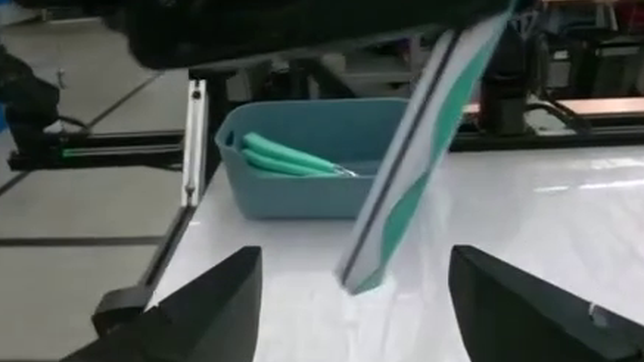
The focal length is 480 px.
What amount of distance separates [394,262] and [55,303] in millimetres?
1667

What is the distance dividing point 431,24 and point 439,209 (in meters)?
0.405

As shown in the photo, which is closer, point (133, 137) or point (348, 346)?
point (348, 346)

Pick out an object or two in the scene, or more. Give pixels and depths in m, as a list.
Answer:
- teal tray [307,149]: 0.550 m

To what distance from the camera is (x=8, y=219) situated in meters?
2.236

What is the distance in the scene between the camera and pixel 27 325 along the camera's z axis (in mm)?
1577

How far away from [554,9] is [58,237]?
3.034 m

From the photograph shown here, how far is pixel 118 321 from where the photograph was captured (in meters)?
0.355

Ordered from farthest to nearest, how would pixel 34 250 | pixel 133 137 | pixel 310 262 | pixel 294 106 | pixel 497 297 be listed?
pixel 34 250
pixel 133 137
pixel 294 106
pixel 310 262
pixel 497 297

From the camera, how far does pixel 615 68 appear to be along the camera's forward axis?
2.735m

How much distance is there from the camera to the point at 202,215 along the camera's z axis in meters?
0.484

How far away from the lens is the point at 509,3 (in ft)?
0.279

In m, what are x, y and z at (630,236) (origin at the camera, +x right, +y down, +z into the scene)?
(0.267, 0.048, 0.418)

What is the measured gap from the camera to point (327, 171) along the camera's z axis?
1.617 feet

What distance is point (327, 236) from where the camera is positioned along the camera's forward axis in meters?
0.443

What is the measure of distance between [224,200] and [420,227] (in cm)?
20.6

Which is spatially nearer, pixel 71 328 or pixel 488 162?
pixel 488 162

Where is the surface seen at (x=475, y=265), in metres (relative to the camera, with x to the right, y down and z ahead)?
(0.030, 0.016, 0.093)
